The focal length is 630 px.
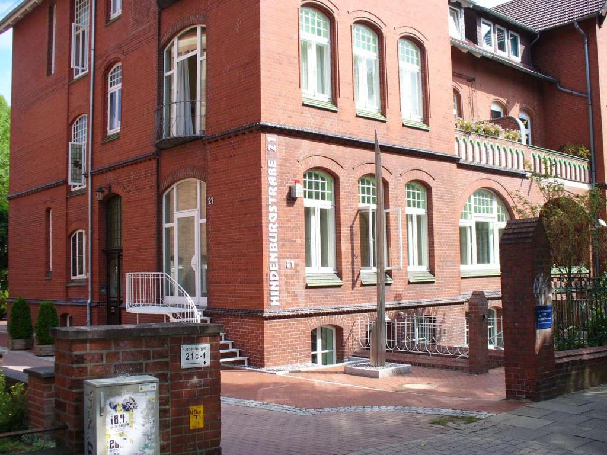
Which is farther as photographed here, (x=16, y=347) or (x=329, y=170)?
(x=16, y=347)

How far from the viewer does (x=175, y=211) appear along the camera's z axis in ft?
54.3

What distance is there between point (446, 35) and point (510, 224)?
11165 mm

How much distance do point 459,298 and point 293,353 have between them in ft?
20.9

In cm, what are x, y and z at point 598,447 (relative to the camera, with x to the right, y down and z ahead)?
(318, 236, 680)

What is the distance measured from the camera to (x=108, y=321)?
19203 millimetres

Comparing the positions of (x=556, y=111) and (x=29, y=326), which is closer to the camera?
(x=29, y=326)

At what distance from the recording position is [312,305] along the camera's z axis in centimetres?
1429

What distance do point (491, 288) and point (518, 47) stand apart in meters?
11.8

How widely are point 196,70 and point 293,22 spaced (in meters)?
3.08

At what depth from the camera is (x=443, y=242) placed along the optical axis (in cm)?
1780

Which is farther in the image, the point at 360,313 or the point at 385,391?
the point at 360,313

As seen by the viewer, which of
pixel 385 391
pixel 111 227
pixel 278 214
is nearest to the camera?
pixel 385 391

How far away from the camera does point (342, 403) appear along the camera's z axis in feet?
31.1

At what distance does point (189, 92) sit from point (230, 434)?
36.3ft

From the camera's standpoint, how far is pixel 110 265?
1953 cm

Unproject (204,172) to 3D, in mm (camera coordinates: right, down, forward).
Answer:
(-2402, -1341, 15305)

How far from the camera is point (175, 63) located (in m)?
16.9

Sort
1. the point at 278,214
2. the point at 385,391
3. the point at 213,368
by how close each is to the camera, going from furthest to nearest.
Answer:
the point at 278,214
the point at 385,391
the point at 213,368

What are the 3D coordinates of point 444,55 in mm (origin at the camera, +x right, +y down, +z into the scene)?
(4180, -5074, 18703)

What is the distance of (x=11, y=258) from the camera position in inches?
982

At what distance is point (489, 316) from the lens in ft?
66.3

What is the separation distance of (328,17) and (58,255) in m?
12.4
